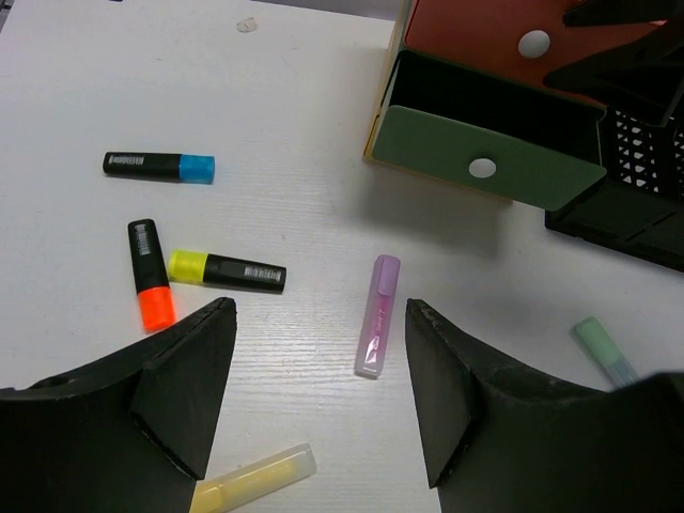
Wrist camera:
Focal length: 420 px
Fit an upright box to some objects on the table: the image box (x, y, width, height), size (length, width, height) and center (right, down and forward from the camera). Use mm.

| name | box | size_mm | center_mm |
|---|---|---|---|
| purple highlighter | [355, 255, 46, 123] | [114, 26, 16] | [33, 55, 392] |
| black and blue highlighter | [103, 152, 112, 32] | [105, 24, 18] | [-182, -88, 414] |

